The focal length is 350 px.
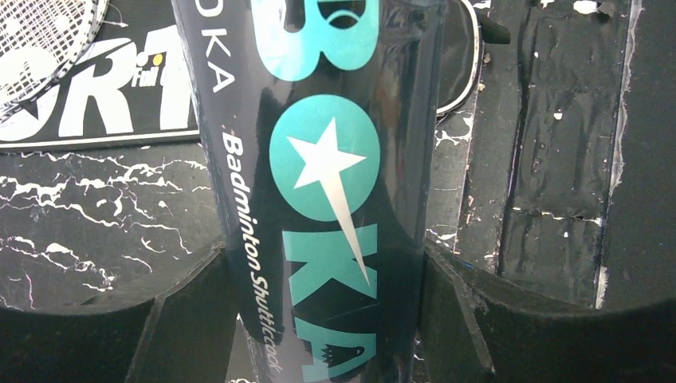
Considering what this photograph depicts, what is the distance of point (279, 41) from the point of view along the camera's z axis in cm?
6.6

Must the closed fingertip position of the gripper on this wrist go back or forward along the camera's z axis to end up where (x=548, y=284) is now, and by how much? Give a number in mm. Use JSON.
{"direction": "forward", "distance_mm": 99}

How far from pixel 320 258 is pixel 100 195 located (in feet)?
1.087

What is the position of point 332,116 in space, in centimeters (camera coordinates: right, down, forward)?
(0.0, -1.6, 7.2)

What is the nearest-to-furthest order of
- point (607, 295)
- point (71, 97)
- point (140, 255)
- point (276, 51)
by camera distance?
point (276, 51)
point (607, 295)
point (140, 255)
point (71, 97)

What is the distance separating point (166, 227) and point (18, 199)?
0.178 metres

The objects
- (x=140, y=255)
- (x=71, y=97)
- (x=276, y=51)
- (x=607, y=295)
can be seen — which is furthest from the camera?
(x=71, y=97)

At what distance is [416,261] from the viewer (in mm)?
98

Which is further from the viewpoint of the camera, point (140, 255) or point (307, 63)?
point (140, 255)

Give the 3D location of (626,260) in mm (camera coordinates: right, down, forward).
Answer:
(205, 45, 237)

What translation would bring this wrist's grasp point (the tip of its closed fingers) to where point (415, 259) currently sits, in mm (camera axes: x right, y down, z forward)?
(26, 1, -53)

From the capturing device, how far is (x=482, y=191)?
0.903 feet

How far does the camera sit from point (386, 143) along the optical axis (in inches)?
3.02

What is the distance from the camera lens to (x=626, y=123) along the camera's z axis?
24.8 centimetres

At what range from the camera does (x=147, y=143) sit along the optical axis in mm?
323

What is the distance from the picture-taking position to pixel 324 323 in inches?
3.69

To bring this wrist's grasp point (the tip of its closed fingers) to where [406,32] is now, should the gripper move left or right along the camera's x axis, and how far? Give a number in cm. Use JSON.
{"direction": "right", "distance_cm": 1.7}

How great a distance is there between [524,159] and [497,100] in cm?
5.4

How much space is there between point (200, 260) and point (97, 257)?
293 mm

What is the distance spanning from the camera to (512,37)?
284mm

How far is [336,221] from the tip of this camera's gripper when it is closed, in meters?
0.069

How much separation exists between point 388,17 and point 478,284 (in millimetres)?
61

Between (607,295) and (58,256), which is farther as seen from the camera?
(58,256)

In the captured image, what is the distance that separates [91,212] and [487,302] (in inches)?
14.61

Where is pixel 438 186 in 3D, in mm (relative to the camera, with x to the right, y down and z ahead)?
(83, -7, 270)

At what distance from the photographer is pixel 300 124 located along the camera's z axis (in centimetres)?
7.3

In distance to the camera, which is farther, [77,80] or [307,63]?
[77,80]
